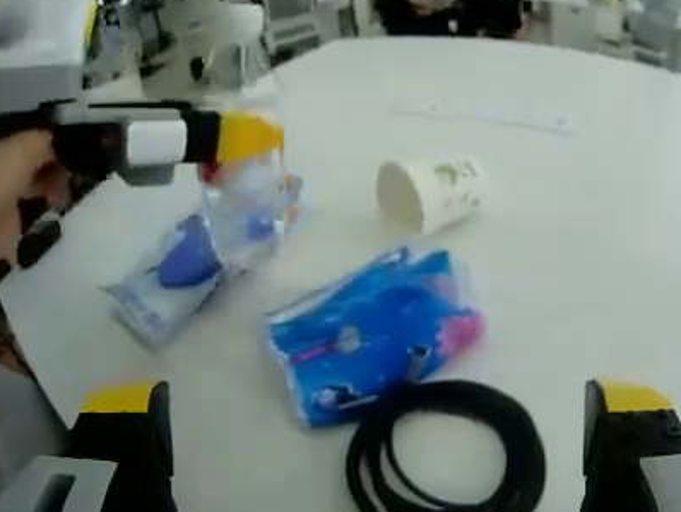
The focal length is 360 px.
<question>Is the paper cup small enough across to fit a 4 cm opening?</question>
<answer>No.</answer>
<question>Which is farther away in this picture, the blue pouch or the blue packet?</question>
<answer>The blue pouch.</answer>
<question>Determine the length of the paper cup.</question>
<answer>8.7 cm.</answer>
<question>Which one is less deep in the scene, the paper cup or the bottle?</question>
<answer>The bottle.</answer>
